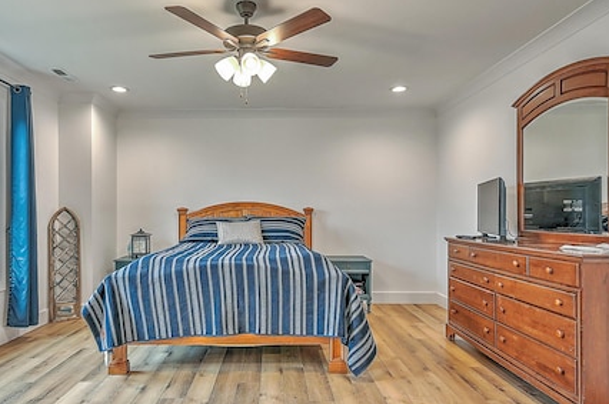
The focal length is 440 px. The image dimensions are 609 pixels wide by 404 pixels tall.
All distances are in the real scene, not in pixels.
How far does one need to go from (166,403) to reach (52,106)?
370 centimetres

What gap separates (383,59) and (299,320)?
2.36m

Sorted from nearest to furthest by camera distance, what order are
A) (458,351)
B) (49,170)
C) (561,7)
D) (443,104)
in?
(561,7) → (458,351) → (49,170) → (443,104)

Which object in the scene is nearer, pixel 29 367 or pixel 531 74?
pixel 29 367

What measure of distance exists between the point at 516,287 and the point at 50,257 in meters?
4.40

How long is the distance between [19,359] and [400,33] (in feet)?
12.9

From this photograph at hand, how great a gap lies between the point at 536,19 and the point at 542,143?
91 cm

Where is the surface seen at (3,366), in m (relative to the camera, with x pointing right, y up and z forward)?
(-2.31, -1.26, 3.20)

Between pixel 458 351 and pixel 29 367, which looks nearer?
pixel 29 367

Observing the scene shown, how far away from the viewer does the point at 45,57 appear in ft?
12.5

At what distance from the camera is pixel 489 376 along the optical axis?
3220 millimetres

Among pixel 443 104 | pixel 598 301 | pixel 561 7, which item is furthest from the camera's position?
pixel 443 104

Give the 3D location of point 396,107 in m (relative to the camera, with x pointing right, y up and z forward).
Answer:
(1.15, 1.19, 5.75)

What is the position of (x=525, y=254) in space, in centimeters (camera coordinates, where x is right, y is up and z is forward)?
(139, -34, 291)

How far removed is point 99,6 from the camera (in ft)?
9.40

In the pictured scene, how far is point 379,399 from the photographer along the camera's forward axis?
2.76 m

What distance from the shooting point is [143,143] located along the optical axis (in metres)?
5.71

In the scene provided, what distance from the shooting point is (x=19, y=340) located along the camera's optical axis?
3903 mm

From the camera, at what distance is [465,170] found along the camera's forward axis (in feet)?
16.6

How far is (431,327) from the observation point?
14.9ft

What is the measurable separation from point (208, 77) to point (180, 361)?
2.67 meters

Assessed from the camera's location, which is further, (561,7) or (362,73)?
(362,73)

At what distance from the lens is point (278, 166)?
5784 mm
